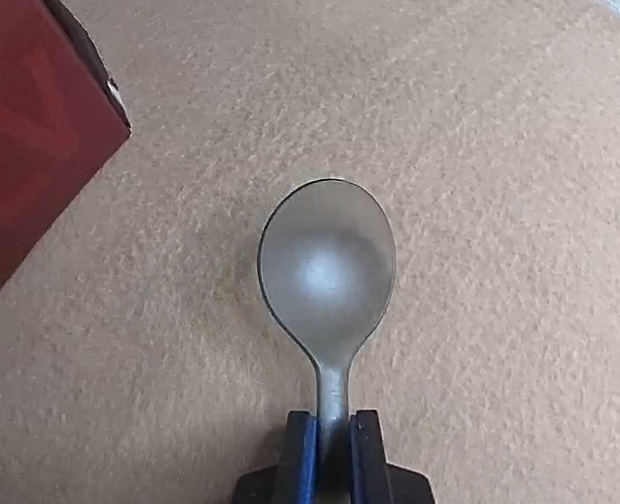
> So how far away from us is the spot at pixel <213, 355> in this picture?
14 cm
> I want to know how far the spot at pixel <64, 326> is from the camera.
14 cm
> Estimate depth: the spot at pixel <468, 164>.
15 cm
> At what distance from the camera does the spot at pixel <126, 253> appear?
15 cm
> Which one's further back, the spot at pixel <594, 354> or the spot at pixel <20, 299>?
the spot at pixel <20, 299>
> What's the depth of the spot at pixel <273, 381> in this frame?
13 cm
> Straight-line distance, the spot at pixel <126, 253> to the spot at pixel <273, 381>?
6 cm
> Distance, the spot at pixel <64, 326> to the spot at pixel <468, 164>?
13 cm
